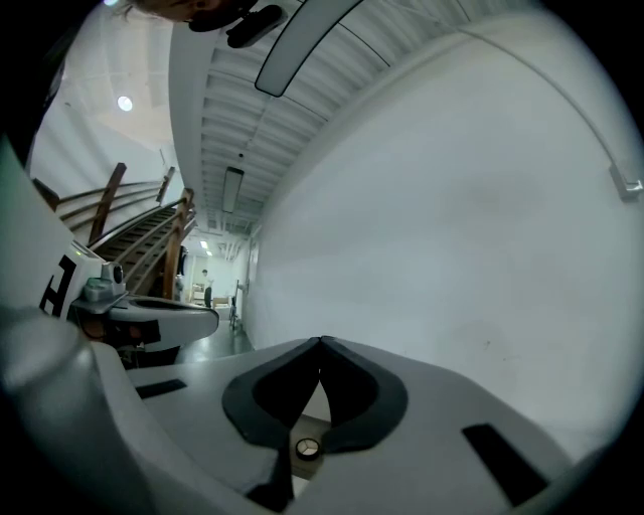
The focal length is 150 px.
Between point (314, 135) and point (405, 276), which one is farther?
point (314, 135)

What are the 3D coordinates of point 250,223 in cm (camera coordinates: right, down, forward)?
(-174.3, -85.8, 346.2)

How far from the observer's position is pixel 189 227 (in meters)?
2.51

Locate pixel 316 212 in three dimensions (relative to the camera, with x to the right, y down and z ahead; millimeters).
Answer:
(-31, -318, 1018)

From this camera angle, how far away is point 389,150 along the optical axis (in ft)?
1.85

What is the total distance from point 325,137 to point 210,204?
2.75 m

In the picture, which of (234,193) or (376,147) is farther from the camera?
(234,193)

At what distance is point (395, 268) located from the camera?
0.50 metres

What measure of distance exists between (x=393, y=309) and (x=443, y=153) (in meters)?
0.58

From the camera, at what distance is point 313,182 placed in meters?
1.13

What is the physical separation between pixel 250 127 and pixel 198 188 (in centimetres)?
137.2

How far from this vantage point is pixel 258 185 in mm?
2167

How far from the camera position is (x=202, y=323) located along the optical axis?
0.13 m

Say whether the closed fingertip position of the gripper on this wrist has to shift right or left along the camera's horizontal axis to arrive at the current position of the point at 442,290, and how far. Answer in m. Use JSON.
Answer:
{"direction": "right", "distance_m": 0.357}

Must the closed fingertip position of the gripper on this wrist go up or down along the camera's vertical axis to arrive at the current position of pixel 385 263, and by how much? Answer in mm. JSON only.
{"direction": "up", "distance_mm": 37}

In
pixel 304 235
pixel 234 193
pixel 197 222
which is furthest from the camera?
pixel 197 222

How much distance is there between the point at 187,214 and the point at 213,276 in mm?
2863

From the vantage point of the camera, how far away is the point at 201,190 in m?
1.95

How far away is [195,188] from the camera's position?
1808mm

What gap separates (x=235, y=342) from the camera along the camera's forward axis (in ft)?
6.94

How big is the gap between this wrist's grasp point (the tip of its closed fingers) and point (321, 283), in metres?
0.75

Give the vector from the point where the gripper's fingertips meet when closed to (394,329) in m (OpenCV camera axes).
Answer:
(0.261, 0.191, 0.355)

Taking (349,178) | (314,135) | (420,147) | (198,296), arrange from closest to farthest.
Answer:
1. (420,147)
2. (349,178)
3. (314,135)
4. (198,296)

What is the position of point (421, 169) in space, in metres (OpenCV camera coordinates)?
(0.366, -0.327, 0.445)

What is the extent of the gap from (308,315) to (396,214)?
74.8cm

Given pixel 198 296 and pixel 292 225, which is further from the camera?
pixel 198 296

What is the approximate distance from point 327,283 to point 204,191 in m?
2.82
